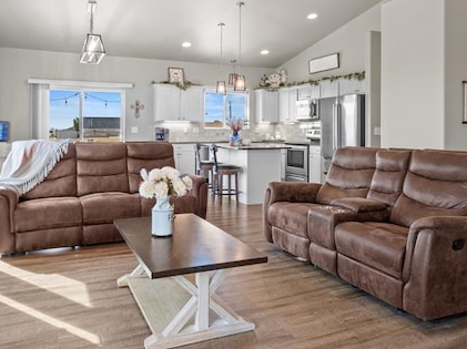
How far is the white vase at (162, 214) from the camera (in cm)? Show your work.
Edges: (162, 196), (162, 237)
True size ≈ 27.3 cm
Size in pixels = 237 − 196 = 41 px
Focal length ≈ 390 px
Depth = focal length × true size ÷ size in pixels = 390 × 27.3 ÷ 41 = 259.7 cm
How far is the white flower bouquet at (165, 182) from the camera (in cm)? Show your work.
Edges: (139, 184), (192, 181)
True size ≈ 35.8 cm
Size in pixels = √((192 − 139)² + (184 − 181)²) = 53 px
Depth = focal length × true size ÷ size in pixels = 390 × 35.8 ÷ 53 = 263.4 cm
